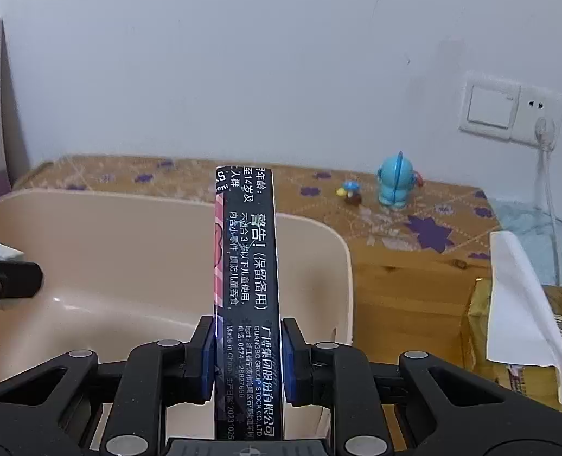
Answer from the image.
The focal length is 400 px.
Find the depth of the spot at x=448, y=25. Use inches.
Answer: 18.8 in
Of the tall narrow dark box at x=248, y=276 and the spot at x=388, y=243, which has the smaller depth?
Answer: the tall narrow dark box at x=248, y=276
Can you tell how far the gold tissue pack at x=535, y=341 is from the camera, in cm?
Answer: 23.3 cm
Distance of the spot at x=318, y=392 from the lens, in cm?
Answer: 9.5 cm
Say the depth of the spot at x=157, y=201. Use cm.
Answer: 28.8 cm
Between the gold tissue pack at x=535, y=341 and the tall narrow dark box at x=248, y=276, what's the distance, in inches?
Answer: 8.8 in
